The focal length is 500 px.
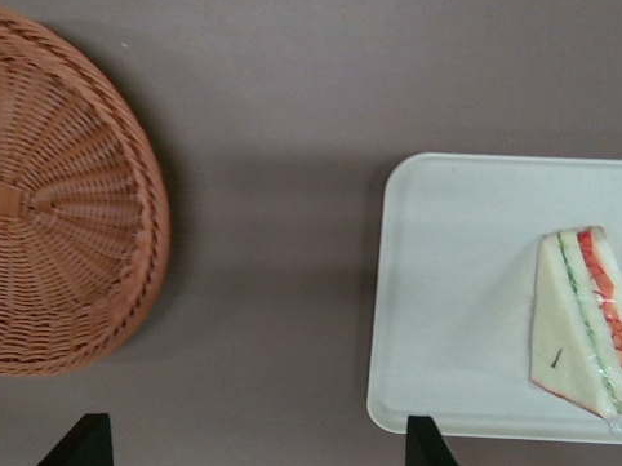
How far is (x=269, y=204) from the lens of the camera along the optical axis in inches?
16.67

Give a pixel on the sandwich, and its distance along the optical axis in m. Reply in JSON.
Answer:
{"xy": [590, 322], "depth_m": 0.379}

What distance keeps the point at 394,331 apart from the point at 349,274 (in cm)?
6.9

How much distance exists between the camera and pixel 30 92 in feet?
1.275

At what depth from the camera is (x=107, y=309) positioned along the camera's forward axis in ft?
1.385

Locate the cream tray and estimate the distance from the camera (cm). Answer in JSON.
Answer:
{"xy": [463, 292], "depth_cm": 43.9}

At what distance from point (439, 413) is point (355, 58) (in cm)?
33.1

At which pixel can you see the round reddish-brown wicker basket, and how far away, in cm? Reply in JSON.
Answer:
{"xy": [0, 189], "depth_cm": 41.2}

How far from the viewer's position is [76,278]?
1.421 feet

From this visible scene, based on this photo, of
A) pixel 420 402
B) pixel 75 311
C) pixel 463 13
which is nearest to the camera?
pixel 463 13

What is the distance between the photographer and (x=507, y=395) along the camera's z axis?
0.469m

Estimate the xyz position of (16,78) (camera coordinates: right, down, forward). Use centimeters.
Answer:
(-22.8, -11.9, 38.6)

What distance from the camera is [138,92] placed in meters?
0.399

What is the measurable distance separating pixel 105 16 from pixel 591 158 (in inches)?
15.49

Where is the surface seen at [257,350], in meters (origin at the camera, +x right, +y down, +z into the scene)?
(-0.051, 0.111, 0.465)

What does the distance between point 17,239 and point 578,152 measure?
47.1 cm

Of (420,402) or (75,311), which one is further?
(420,402)

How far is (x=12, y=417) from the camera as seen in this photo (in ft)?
1.637

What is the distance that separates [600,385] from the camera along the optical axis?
0.358 metres
